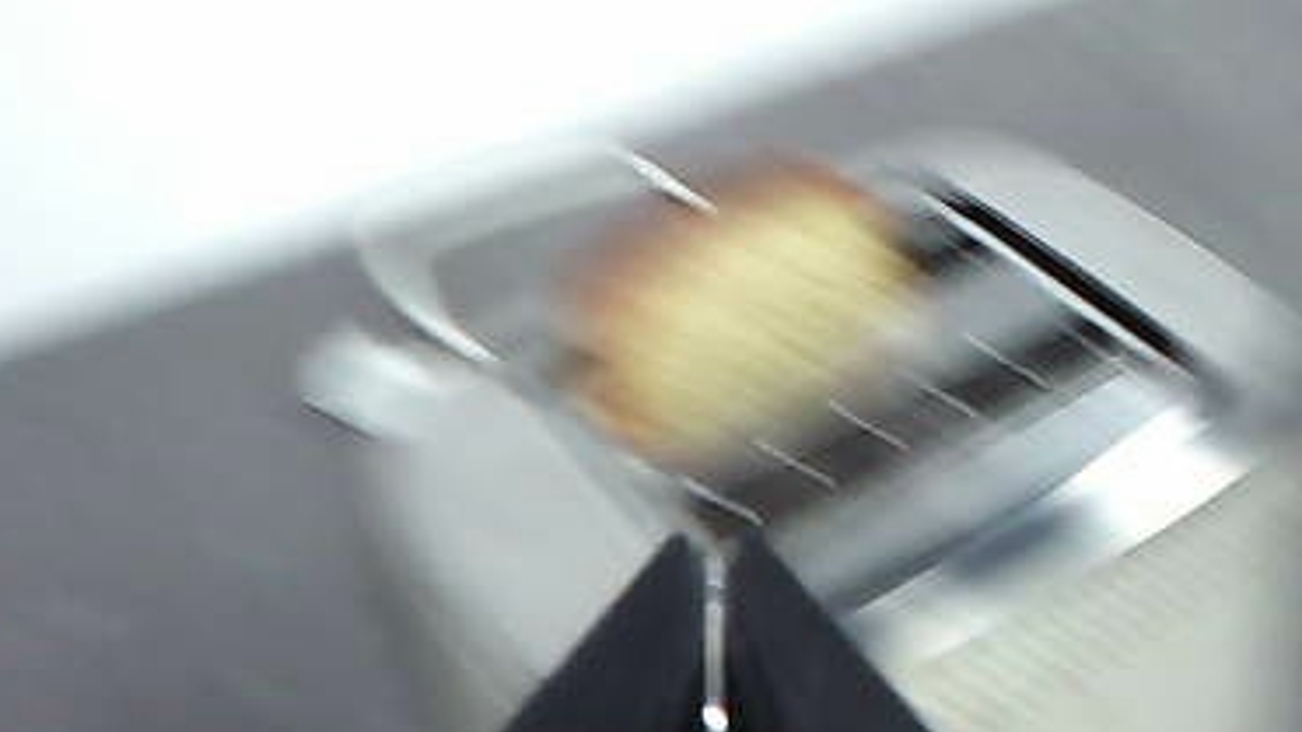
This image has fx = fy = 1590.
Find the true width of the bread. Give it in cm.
6.7 centimetres
